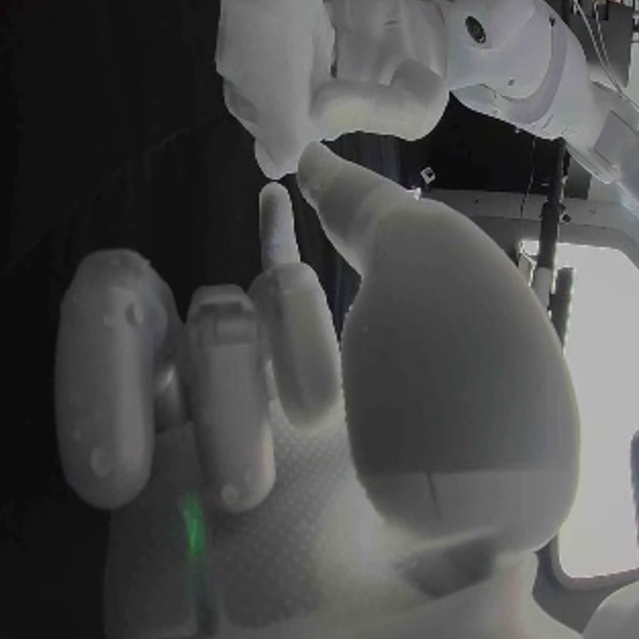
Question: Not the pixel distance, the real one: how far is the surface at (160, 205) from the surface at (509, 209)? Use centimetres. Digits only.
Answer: 270.1

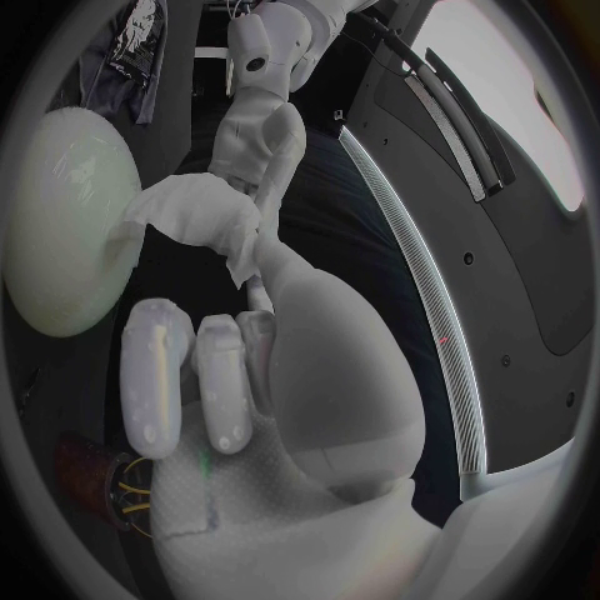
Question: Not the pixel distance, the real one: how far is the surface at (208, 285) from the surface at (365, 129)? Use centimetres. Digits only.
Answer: 251.3

